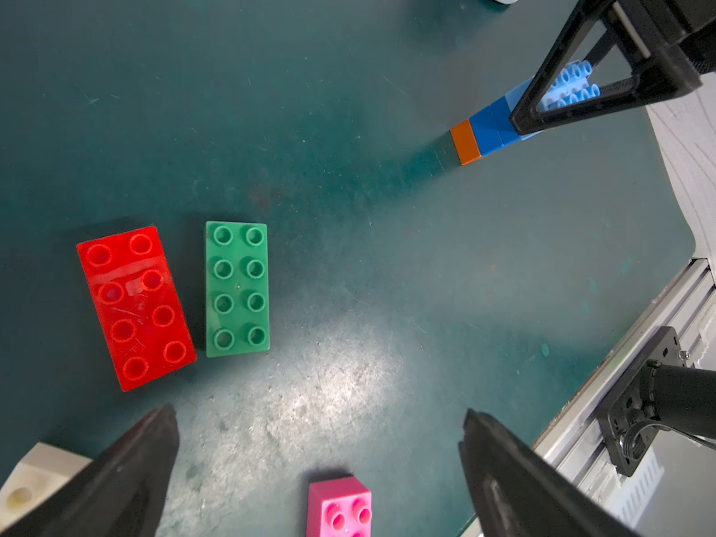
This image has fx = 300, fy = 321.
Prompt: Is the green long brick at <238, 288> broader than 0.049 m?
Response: No

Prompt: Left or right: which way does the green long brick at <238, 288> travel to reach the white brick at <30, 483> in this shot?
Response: Left

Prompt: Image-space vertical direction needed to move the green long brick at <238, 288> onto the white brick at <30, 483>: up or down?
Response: Down

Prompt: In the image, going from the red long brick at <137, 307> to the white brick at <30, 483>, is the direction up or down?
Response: Down

